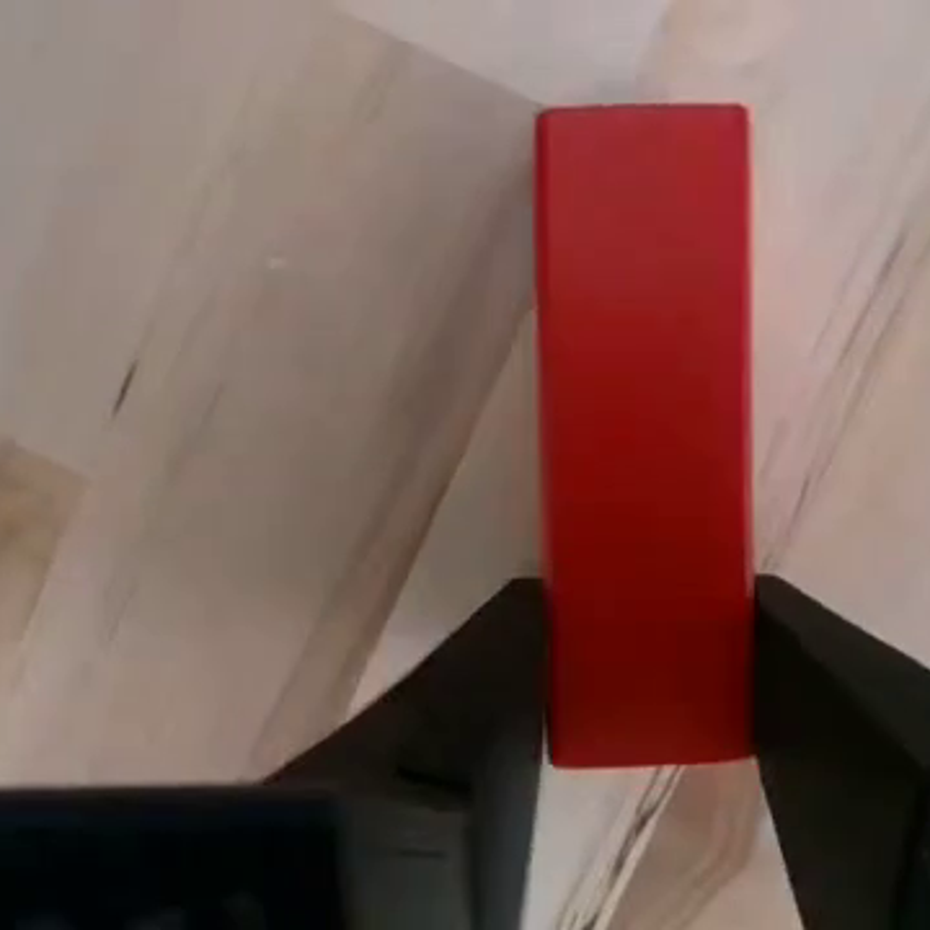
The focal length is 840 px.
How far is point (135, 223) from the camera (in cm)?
10.2
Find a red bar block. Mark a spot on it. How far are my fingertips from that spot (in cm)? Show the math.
Where the fingertips would meet: pixel (649, 611), depth ≈ 10.9 cm
Red bar block: pixel (641, 166), depth ≈ 9.0 cm
Forward = object depth − fingertip depth = 9.0 − 10.9 = -1.9 cm
Right of the fingertips ≈ -0.3 cm
Down from the fingertips ≈ -5.1 cm
Straight-line distance = √(forward² + right² + down²) = √((-1.9)² + (-0.3)² + (-5.1)²) = 5.5 cm
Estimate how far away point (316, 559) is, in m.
0.10
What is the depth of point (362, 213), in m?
0.10
